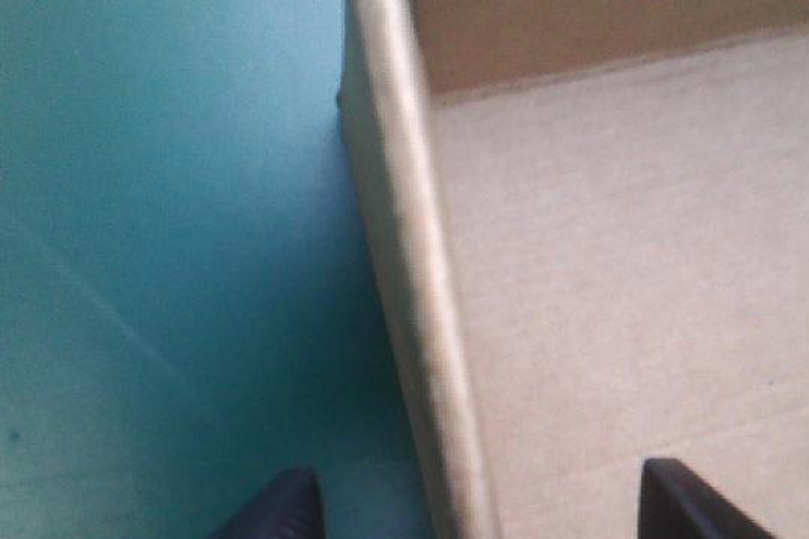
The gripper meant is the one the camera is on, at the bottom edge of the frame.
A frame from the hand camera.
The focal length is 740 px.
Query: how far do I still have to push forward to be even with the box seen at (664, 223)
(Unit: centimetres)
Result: 9 cm
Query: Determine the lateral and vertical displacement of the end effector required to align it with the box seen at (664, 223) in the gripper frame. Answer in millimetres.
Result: 49 mm right / 28 mm up
